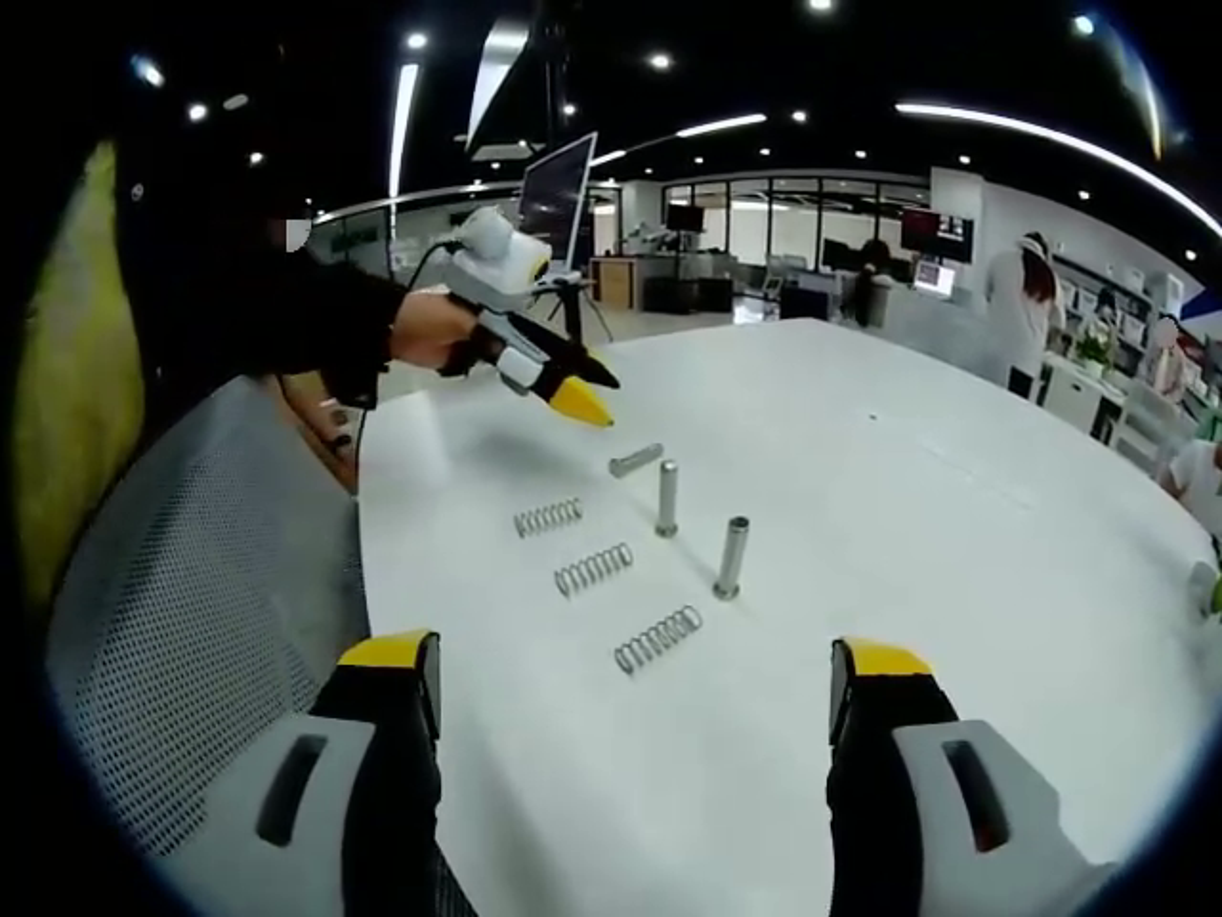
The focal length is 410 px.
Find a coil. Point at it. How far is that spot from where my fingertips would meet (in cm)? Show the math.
Where the fingertips would meet: pixel (639, 651), depth ≈ 12.5 cm
Coil: pixel (537, 520), depth ≈ 31.1 cm
Ahead = object depth - fingertip depth = 31.1 - 12.5 = 18.6 cm
Right of the fingertips ≈ -7.5 cm
Down from the fingertips ≈ -1.9 cm
Total distance = √(ahead² + right² + down²) = √(18.6² + (-7.5)² + (-1.9)²) = 20.1 cm
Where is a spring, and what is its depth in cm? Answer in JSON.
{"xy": [659, 639], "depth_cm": 21.7}
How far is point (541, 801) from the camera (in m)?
0.13
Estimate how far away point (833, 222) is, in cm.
470.5
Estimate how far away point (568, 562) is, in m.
0.27
